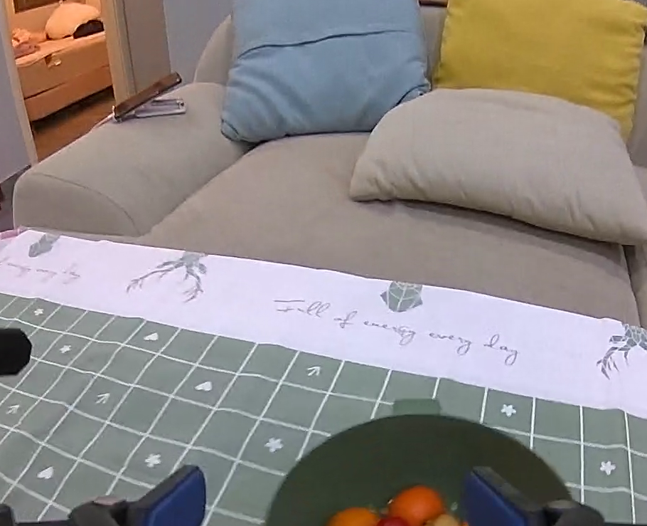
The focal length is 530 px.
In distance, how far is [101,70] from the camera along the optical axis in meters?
3.465

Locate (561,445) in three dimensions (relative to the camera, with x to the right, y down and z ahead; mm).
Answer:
(208, 153, 411)

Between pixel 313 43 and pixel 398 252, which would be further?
pixel 313 43

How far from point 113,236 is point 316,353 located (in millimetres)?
466

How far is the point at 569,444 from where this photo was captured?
411 millimetres

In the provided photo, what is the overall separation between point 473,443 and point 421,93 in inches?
33.27

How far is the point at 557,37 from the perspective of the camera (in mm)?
954

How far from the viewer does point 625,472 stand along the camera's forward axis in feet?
1.237

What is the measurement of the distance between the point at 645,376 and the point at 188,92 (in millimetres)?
1083

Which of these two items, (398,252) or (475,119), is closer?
(398,252)

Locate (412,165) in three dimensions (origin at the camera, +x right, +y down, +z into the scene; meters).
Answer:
(0.126, -0.142, 0.755)

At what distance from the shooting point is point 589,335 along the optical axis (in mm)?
536

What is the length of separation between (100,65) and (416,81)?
10.469ft

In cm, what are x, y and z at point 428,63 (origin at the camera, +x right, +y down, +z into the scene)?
(22.2, -44.0, 109.2)

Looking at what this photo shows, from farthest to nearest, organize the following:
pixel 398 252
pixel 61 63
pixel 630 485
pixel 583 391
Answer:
pixel 61 63, pixel 398 252, pixel 583 391, pixel 630 485

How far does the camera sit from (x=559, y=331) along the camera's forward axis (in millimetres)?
545

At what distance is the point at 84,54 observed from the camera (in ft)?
10.752

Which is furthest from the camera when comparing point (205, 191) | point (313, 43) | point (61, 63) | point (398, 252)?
point (61, 63)

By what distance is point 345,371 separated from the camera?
19.89 inches

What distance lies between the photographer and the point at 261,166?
3.143 feet

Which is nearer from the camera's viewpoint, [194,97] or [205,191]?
[205,191]

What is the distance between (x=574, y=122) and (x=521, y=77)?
211 mm

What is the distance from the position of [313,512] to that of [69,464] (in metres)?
0.240
